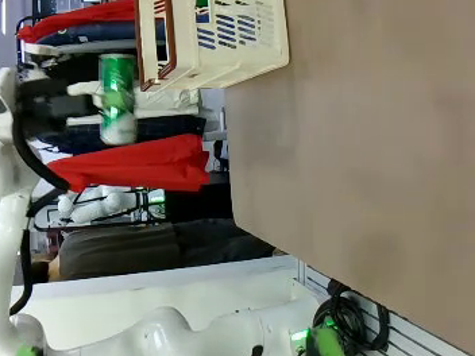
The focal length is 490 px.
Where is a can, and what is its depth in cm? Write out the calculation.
Location: (116, 66)
Edge pixels: (118, 54), (118, 144)
Apparent size = 144 − 54 = 90 px
Actual size ≈ 13.6 cm
Distance = focal length × actual size / apparent size = 490 × 13.6 / 90 = 74.0 cm
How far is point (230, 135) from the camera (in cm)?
115.3
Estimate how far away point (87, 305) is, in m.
1.993
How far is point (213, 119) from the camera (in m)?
2.202
